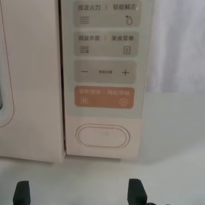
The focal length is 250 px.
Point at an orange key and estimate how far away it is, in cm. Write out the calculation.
Pixel: (105, 97)
Edges: (74, 96), (133, 98)
Size in pixels = sqrt((133 - 74)^2 + (98 - 96)^2) = 59 px
Real size: about 5.9 cm
Distance = focal length * real size / size in pixels = 250 * 5.9 / 59 = 25.0 cm
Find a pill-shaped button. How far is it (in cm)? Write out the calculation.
Pixel: (102, 137)
Edges: (75, 135), (128, 137)
Size in pixels = sqrt((128 - 75)^2 + (137 - 135)^2) = 53 px
Real size: about 5.7 cm
Distance = focal length * real size / size in pixels = 250 * 5.7 / 53 = 26.9 cm
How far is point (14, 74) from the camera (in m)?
0.256
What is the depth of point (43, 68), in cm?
24.6
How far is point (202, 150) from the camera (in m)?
0.312
